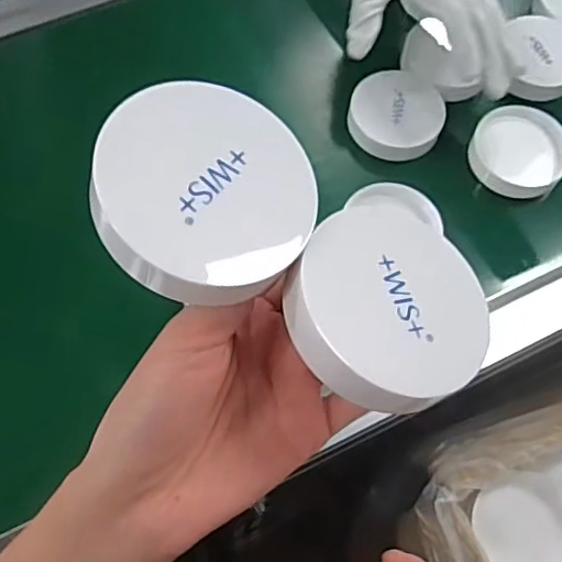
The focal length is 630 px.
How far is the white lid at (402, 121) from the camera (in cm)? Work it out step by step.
Edges: (346, 117), (446, 117)
True span ≈ 8.4 cm
Span in pixels = 446 − 346 = 100 px
Distance from the camera = focal length × true span ÷ span in pixels = 630 × 8.4 ÷ 100 = 52.9 cm
